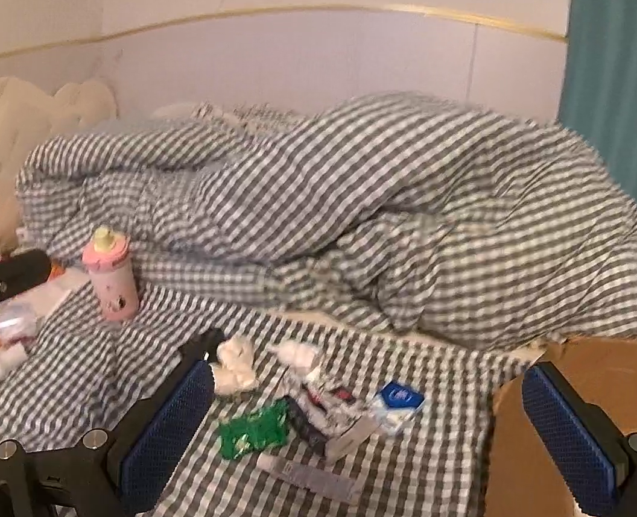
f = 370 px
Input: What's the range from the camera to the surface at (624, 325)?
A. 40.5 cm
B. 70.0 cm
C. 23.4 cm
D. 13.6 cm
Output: A.
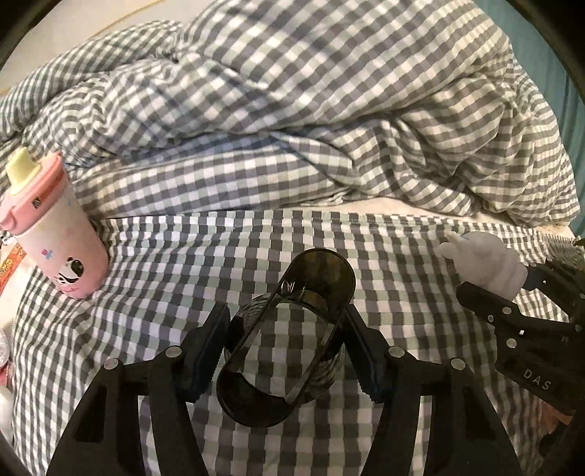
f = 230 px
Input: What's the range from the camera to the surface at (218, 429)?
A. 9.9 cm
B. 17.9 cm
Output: A.
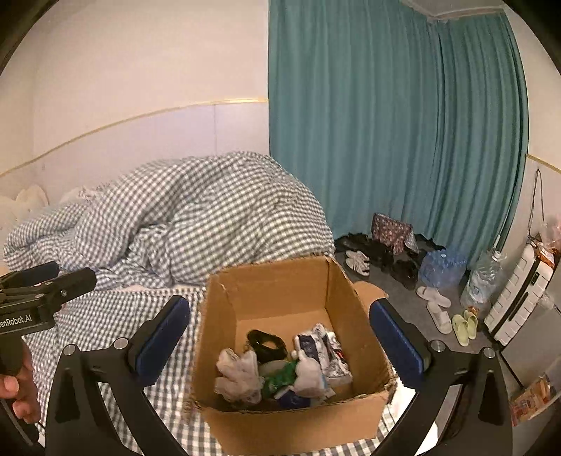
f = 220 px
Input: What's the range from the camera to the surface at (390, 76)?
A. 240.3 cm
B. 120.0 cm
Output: B.
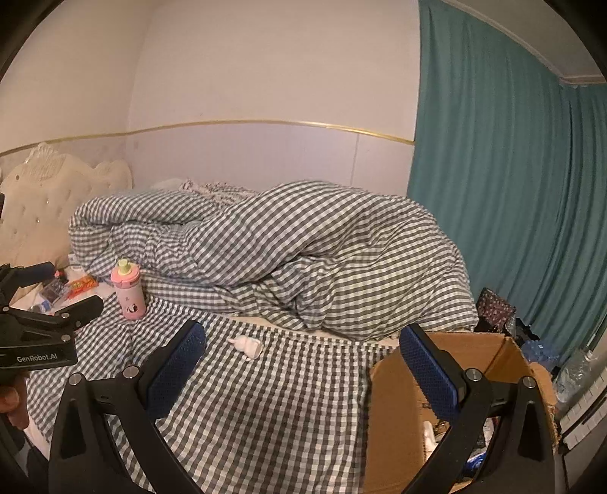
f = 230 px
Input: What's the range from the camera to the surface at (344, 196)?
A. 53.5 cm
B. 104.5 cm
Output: A.
